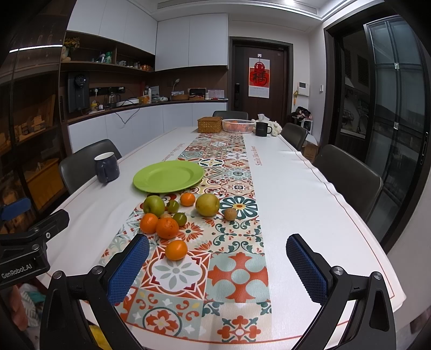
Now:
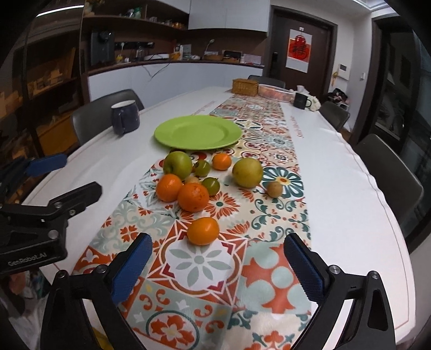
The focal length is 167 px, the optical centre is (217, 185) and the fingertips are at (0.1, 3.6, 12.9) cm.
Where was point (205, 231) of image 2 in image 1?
[177, 249]
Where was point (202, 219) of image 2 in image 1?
[174, 241]
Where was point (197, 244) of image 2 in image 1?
[173, 259]
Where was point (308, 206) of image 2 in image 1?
[260, 222]
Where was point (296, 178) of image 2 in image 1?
[251, 202]
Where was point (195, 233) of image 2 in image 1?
[170, 251]
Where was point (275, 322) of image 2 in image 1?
[239, 309]
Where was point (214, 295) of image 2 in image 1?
[189, 293]
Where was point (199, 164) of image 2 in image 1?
[170, 204]
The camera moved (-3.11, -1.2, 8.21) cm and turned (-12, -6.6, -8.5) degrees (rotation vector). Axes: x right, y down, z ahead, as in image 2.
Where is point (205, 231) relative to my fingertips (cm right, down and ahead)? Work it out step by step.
Same point in image 1: (177, 249)
Lens distortion: too large to triangulate
Depth ~ 17.8 cm
Right of the camera ~ -1.4 cm
Down from the camera ~ 5.1 cm
Offset = (right, down, depth) - fingertips = (-1.4, 5.1, 17.8) - (0.1, 3.6, 12.9) = (-1.5, 1.5, 4.9) cm
Between the fingers? no
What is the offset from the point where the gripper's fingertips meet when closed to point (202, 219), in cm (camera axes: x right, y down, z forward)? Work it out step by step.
Same point in image 1: (174, 241)
Lens distortion: too large to triangulate
Depth ~ 18.7 cm
Right of the camera = (x - centre x) * depth / focal length = (202 - 217) * 18.7 / 167 = -1.7 cm
Down from the camera = (y - centre y) * depth / focal length = (219 - 185) * 18.7 / 167 = 3.8 cm
Offset = (right, down, depth) - fingertips = (-1.7, 3.8, 18.7) - (0.1, 3.6, 12.9) = (-1.8, 0.2, 5.8) cm
Between the fingers? no
